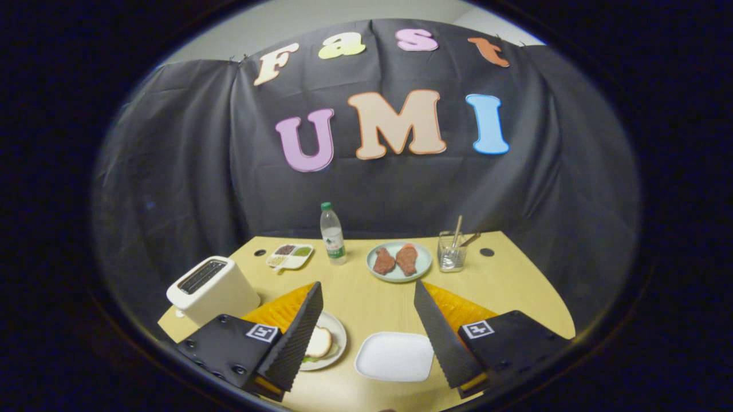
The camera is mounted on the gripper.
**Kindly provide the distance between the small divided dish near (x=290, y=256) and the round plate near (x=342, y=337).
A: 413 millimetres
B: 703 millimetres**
A

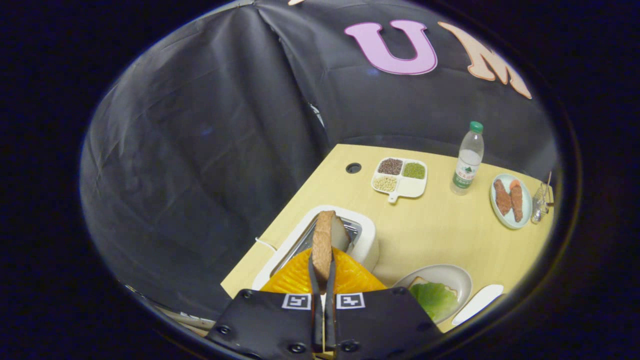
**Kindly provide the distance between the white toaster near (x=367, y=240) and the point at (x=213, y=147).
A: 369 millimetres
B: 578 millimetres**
B

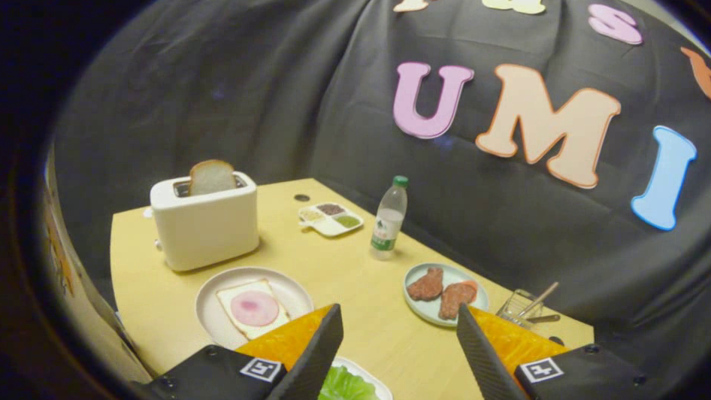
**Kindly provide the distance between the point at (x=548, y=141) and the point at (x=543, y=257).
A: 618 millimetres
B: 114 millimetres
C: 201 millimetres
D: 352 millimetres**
D

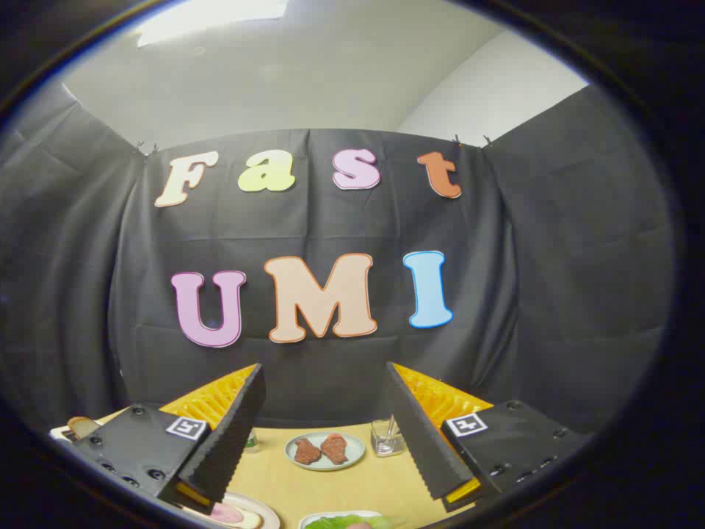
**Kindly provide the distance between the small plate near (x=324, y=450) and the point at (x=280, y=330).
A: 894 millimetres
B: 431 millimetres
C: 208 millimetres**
B

